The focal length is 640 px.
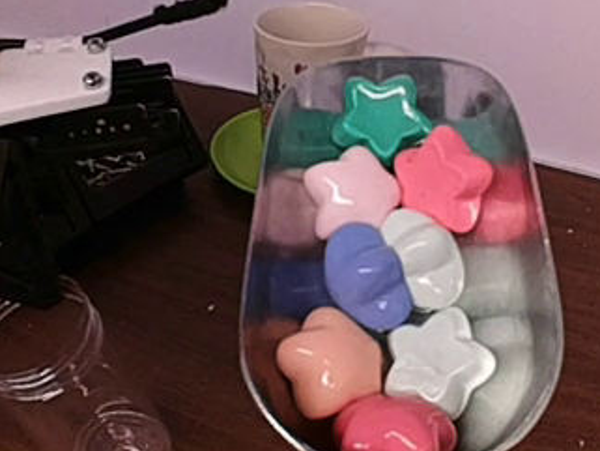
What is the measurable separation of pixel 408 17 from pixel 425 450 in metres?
0.546

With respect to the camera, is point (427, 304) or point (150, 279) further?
point (150, 279)

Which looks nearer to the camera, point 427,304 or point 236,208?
point 427,304

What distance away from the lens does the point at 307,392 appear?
116 mm

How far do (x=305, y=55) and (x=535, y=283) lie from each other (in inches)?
14.76

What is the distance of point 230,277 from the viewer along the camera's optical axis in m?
0.470

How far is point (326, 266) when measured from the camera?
0.134m

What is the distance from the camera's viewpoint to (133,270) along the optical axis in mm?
473

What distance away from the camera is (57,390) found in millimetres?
266

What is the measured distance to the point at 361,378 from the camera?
0.120 metres

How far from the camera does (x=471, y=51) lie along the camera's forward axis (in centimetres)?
58.3

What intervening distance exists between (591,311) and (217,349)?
278 mm

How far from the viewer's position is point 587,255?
1.627 ft

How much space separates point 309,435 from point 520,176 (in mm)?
70

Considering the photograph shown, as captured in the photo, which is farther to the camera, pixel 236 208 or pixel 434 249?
pixel 236 208

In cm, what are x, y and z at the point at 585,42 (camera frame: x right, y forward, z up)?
(26.5, 53.1, 17.0)

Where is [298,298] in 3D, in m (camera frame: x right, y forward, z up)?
(0.000, 0.128, -0.015)
